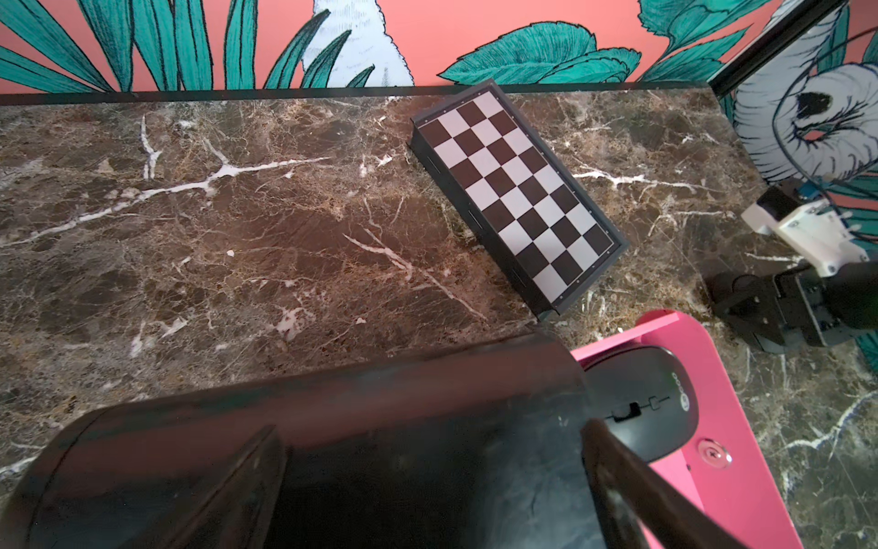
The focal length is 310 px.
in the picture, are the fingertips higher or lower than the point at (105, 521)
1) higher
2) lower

1

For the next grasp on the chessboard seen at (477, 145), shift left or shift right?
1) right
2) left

1

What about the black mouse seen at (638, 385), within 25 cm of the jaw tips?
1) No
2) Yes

2

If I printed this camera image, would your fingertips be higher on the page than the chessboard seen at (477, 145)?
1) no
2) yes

1

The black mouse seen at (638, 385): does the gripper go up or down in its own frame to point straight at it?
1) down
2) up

1

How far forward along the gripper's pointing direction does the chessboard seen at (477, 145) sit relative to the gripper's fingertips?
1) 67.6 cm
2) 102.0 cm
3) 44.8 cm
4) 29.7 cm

4

